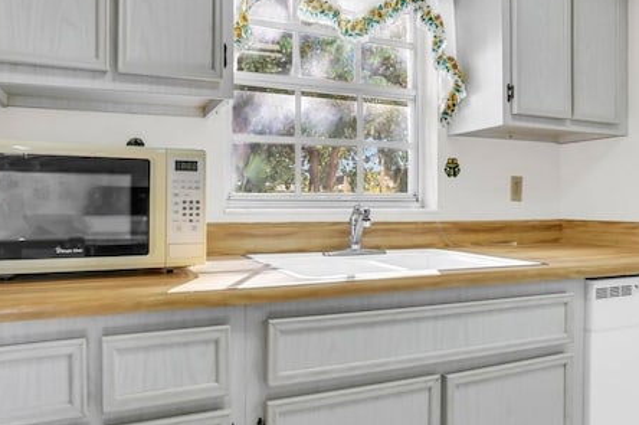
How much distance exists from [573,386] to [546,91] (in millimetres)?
1167

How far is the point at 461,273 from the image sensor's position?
54.0 inches

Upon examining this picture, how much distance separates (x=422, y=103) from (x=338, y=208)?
0.66m

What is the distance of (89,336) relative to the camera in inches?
39.0

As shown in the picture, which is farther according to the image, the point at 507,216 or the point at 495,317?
the point at 507,216

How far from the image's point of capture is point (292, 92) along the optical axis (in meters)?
2.06

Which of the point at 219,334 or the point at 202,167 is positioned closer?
the point at 219,334

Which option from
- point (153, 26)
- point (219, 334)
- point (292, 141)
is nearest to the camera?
point (219, 334)

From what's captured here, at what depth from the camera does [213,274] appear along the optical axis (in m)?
1.32

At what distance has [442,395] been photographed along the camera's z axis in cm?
138

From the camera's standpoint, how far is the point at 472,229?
228 centimetres

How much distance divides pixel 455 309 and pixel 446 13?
1.41m

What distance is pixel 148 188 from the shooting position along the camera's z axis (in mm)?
1275

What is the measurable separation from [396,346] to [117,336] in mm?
714

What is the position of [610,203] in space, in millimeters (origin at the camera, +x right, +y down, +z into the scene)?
(1366, -39, 2356)

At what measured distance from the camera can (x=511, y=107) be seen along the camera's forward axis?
200 cm

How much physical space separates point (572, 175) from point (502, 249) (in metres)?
0.72

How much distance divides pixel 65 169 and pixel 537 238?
2.18 metres

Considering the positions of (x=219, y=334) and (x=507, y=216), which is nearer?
(x=219, y=334)

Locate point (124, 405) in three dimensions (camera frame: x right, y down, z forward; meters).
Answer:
(-0.42, 0.42, 1.00)

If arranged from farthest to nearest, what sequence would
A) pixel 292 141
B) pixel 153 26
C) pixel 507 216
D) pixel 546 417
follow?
1. pixel 507 216
2. pixel 292 141
3. pixel 546 417
4. pixel 153 26

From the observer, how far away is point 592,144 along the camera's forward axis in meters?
2.44

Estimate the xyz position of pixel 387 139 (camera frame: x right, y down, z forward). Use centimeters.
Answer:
(32, -34, 228)
